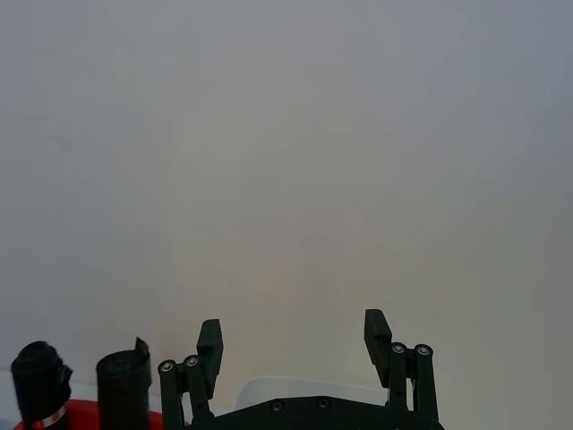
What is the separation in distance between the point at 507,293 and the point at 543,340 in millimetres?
77

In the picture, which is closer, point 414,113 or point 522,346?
point 414,113

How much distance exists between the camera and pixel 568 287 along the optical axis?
389 mm

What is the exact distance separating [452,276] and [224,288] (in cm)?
27.4

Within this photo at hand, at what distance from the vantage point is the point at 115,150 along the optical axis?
0.415 meters

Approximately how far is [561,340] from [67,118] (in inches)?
25.02

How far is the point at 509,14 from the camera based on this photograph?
323 millimetres

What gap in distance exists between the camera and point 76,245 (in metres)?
0.458

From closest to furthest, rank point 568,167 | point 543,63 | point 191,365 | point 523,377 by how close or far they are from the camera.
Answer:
point 191,365, point 543,63, point 568,167, point 523,377

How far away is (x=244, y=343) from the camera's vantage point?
46.8 centimetres

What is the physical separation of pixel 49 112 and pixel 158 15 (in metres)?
0.176

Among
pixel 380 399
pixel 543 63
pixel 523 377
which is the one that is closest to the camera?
pixel 543 63

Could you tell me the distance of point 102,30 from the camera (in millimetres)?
379

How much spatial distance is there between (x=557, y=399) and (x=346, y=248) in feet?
1.067

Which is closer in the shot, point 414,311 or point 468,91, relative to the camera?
point 468,91

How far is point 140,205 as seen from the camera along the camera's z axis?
1.414 ft

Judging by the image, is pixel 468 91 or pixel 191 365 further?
pixel 468 91

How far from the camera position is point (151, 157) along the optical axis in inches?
16.20

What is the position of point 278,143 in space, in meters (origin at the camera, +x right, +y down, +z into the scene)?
(-0.006, -0.079, 0.387)

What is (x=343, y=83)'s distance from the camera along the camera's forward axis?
36.1 centimetres

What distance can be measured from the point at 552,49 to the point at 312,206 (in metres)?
0.273

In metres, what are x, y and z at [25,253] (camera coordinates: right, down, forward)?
(-0.349, 0.051, 0.471)

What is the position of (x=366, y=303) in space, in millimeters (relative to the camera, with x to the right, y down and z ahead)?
(100, 107, 428)
